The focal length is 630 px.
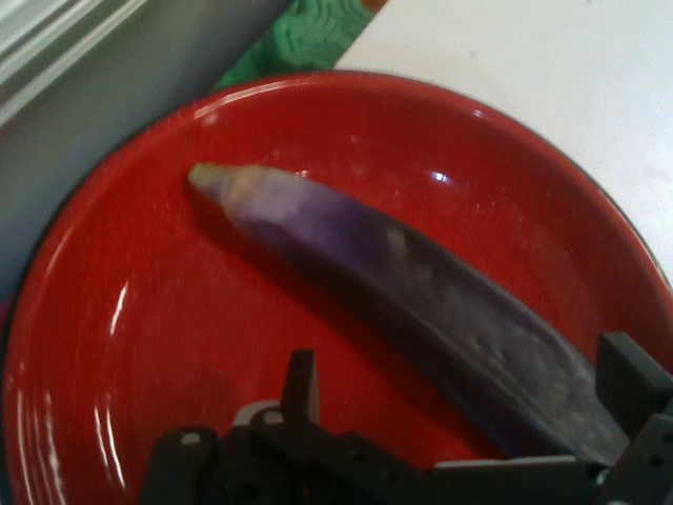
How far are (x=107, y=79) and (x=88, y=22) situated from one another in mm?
79

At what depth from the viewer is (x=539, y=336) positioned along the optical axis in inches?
9.05

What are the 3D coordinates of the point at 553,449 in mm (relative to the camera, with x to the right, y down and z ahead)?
(72, 66, 214)

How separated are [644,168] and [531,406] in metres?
0.17

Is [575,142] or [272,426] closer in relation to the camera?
[272,426]

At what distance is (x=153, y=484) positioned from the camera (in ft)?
0.35

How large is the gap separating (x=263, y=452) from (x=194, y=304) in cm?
12.8

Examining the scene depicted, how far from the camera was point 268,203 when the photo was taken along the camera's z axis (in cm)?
23.8

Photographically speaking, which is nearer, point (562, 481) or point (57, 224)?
point (562, 481)

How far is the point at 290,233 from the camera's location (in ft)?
0.77

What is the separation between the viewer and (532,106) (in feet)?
1.07

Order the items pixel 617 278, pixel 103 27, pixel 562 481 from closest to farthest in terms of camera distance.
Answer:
pixel 562 481 < pixel 617 278 < pixel 103 27

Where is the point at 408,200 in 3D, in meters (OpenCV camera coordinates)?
(0.032, -0.023, 0.285)

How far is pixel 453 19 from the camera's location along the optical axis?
34.1 centimetres

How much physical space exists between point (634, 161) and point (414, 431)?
18.7 centimetres

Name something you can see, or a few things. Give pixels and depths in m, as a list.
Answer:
- red plate (138,347): 0.230 m
- purple eggplant (421,295): 0.227 m

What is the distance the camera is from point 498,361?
0.22 m

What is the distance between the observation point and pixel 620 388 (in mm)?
161
